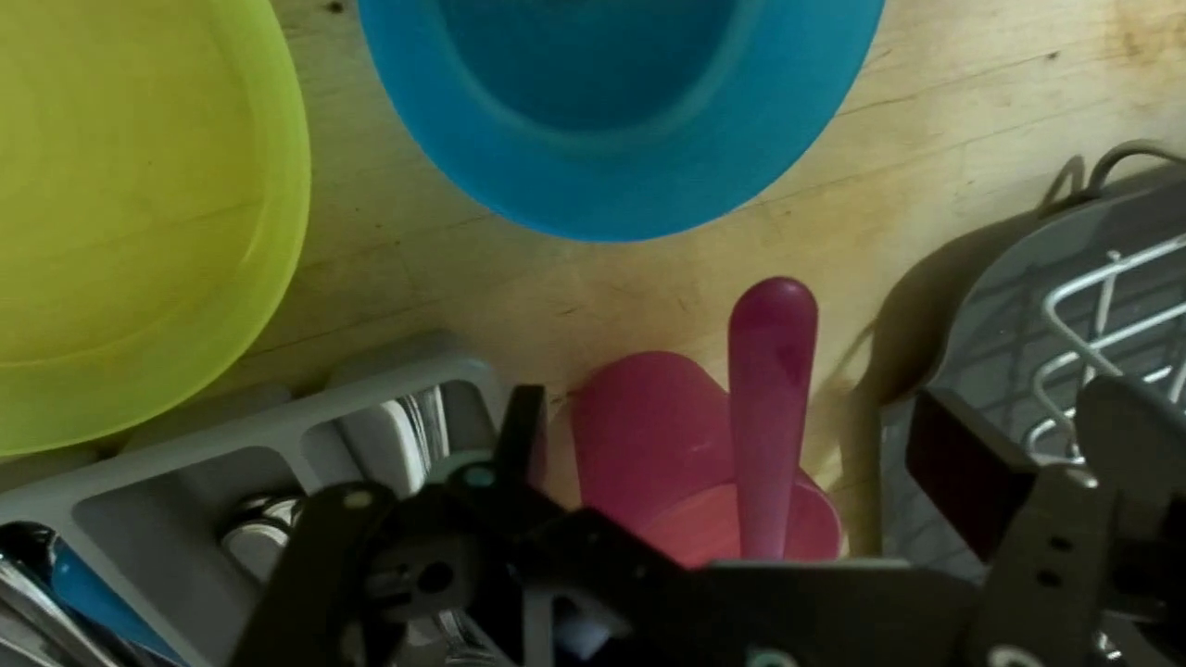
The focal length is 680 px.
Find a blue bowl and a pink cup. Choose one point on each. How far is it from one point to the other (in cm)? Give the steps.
Blue bowl: pixel (612, 198), depth ≈ 18.4 cm
Pink cup: pixel (645, 426), depth ≈ 21.6 cm
Gap across the image ≈ 6.7 cm
Depth gap = 21.6 − 18.4 = 3.2 cm
Distance = √(gap across the image² + depth gap²) = √(6.7² + 3.2²) = 7.4 cm
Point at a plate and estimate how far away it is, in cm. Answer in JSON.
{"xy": [138, 184], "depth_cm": 18.3}
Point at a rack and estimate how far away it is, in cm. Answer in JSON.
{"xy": [1019, 343], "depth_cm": 26.7}
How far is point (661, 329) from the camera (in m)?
0.25
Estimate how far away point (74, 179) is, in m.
0.18
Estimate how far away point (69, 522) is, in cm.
18.1
